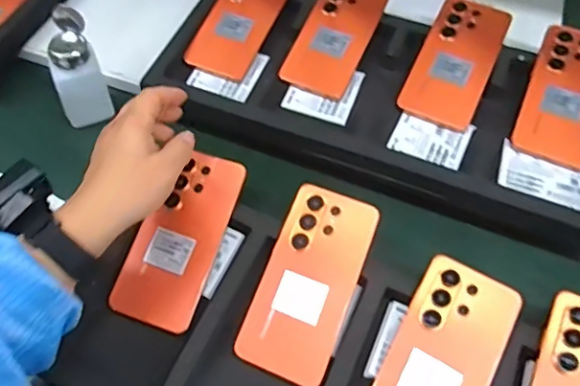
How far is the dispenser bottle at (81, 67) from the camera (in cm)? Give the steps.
Endpoints: (55, 8), (97, 124)
Physical size: about 13.5 cm
Size in pixels = sqrt((97 - 55)^2 + (124 - 8)^2) = 123 px
Focal length: about 560 px
Depth = focal length * physical size / size in pixels = 560 * 13.5 / 123 = 61.5 cm
